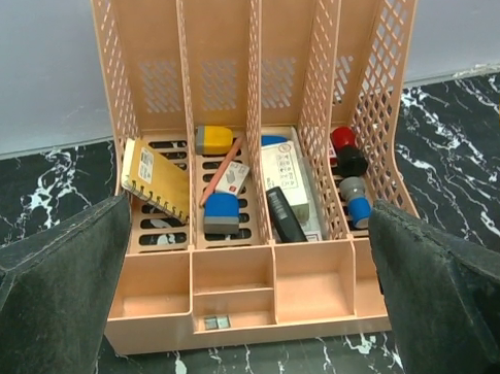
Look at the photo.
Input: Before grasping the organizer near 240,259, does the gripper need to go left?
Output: yes
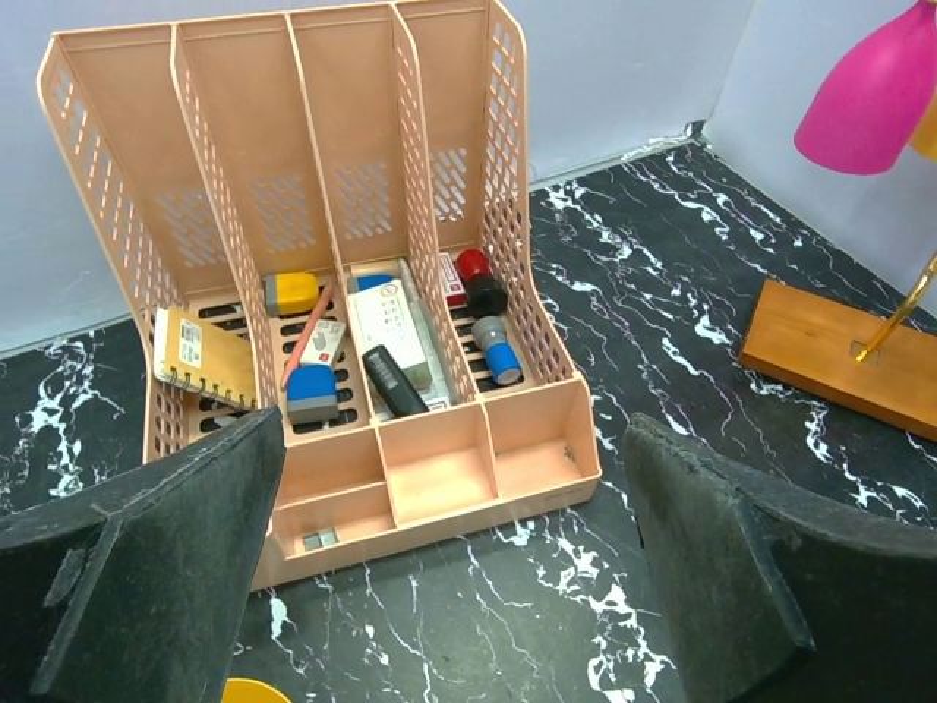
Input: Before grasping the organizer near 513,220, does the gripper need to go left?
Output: no
